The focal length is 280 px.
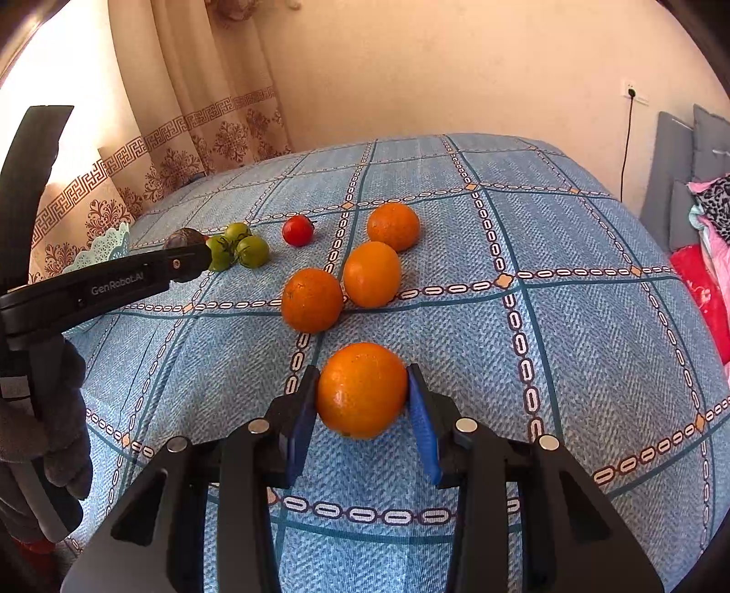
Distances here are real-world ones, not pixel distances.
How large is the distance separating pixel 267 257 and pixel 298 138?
105.9 centimetres

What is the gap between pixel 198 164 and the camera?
0.603m

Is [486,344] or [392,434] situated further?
[486,344]

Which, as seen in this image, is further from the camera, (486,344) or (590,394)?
(486,344)

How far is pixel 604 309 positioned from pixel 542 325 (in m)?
0.053

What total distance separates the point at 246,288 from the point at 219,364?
75mm

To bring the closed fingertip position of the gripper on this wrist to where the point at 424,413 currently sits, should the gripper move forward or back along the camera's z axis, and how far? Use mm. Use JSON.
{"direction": "back", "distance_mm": 44}

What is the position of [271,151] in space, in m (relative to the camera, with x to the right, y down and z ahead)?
(-0.387, -0.636, 1.029)

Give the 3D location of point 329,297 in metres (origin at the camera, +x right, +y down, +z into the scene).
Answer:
(-0.019, -0.002, 0.159)

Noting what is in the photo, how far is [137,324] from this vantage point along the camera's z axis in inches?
8.56

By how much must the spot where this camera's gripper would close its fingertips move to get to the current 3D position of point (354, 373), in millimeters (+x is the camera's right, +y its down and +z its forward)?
(-4, -10, -26)

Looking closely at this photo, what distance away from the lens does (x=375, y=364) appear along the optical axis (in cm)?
10.6

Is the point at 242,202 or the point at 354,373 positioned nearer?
the point at 354,373

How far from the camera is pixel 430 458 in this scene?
0.234ft

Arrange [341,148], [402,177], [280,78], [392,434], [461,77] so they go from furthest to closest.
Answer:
[280,78] > [461,77] > [341,148] > [402,177] > [392,434]

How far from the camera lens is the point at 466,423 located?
0.076m

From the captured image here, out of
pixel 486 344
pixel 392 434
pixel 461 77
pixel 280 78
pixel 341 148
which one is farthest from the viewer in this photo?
pixel 280 78

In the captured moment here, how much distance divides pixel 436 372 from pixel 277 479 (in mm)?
98

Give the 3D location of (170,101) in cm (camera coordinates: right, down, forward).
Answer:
(-49.2, -51.3, 45.3)

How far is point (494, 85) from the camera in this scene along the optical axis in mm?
727

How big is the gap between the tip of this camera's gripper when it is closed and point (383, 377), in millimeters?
27

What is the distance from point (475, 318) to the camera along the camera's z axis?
15.7cm

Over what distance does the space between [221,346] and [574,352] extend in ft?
0.735

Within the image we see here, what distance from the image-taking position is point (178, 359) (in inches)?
7.06

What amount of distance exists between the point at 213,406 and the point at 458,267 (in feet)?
0.614

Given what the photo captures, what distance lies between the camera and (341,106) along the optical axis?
0.914 m

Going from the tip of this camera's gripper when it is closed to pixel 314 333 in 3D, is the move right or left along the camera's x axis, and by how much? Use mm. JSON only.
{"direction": "left", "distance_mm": 32}
